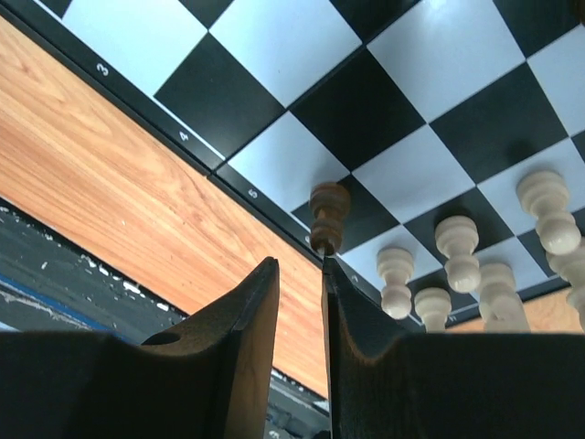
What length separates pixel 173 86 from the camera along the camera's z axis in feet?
0.423

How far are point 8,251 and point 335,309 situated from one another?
0.222 meters

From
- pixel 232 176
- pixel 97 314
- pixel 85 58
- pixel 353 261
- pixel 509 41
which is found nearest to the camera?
pixel 509 41

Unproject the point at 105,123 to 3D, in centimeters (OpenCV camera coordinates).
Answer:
(-7.6, -3.9, 16.3)

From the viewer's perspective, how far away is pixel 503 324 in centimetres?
14.2

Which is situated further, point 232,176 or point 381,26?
point 232,176

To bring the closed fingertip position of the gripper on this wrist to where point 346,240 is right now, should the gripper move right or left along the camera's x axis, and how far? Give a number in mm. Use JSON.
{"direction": "right", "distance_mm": 20}

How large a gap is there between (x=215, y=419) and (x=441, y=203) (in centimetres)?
11.2

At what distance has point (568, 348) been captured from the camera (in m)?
0.031

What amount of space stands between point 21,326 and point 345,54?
0.964ft

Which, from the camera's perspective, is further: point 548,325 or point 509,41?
point 548,325

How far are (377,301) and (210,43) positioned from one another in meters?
0.133

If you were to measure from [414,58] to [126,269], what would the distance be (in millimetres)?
192

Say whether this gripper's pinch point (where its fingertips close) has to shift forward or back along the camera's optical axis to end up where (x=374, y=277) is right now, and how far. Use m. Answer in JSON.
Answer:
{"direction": "forward", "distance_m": 0.029}

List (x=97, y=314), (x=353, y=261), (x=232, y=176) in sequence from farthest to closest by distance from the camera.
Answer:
(x=97, y=314) → (x=353, y=261) → (x=232, y=176)

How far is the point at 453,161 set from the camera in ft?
0.430

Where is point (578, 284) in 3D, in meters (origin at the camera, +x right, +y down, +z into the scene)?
(0.104, 0.024, 0.136)

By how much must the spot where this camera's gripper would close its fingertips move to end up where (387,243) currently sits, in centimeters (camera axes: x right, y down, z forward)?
(3.7, -0.8, 1.3)

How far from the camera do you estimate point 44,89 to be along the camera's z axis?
0.514 feet

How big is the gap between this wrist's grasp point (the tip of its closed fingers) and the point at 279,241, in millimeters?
47

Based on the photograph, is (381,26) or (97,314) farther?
(97,314)

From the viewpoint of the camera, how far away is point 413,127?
0.125 meters

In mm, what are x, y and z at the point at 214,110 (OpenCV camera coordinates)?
(-26, -37, 133)

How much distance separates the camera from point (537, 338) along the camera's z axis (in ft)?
0.105

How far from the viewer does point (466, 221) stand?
5.68 inches

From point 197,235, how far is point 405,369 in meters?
0.179

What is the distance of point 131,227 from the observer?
0.671 ft
